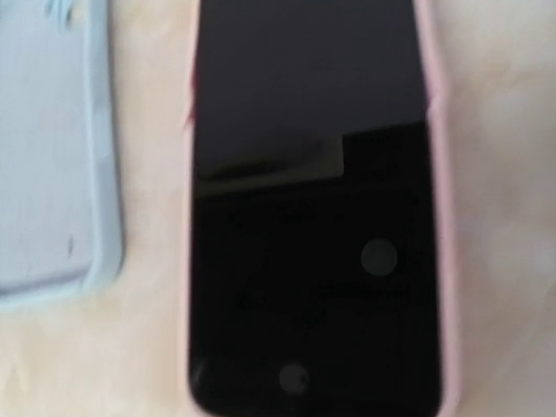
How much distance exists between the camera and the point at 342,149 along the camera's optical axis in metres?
0.144

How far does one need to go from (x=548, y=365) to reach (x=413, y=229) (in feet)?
0.159

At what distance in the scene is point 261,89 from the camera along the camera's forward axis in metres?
0.157

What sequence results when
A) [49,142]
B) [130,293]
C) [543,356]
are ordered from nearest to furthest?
[543,356] → [130,293] → [49,142]

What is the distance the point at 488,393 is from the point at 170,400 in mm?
93

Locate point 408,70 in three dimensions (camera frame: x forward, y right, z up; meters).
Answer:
(0.140, 0.035, 0.037)

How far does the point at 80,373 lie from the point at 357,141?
0.397 ft

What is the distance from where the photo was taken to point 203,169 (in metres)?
0.160

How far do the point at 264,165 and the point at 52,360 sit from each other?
0.348 ft

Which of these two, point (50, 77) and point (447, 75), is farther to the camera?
point (50, 77)

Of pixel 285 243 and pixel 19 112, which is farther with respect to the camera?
pixel 19 112

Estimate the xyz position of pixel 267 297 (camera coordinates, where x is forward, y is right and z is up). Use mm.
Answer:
(144, -3, -24)

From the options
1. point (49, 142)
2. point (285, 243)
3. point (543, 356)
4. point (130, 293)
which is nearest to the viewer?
point (543, 356)

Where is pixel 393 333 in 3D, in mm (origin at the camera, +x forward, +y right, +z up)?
(129, 29, -31)

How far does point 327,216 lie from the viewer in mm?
142

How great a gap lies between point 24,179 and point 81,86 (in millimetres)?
44

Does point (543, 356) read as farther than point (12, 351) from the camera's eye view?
No

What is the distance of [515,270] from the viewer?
0.130 meters

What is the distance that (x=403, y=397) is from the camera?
125 millimetres

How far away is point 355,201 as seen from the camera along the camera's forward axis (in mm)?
140

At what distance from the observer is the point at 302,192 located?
146mm

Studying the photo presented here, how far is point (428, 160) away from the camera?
13.4 cm

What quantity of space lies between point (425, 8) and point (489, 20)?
0.019 metres
